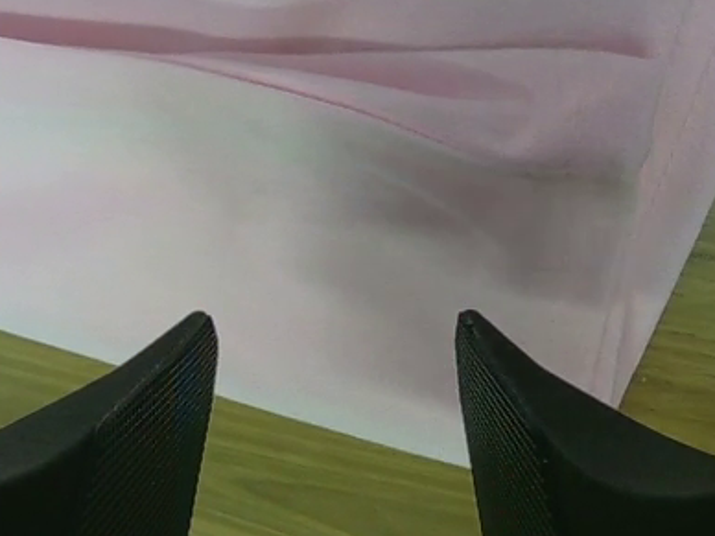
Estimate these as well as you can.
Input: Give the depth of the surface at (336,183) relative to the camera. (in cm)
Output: 16.6 cm
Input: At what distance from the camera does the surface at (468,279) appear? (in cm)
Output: 16.9 cm
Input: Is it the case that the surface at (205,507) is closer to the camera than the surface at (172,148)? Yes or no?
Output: no
